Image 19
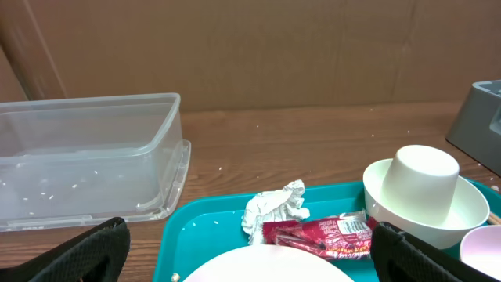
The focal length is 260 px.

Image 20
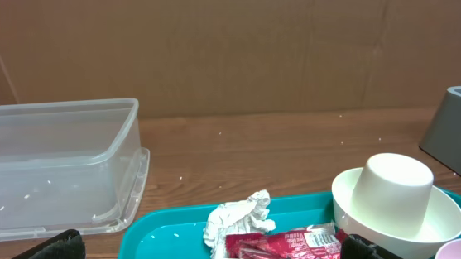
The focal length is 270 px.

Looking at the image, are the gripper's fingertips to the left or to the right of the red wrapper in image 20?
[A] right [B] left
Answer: B
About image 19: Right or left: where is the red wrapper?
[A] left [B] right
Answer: B
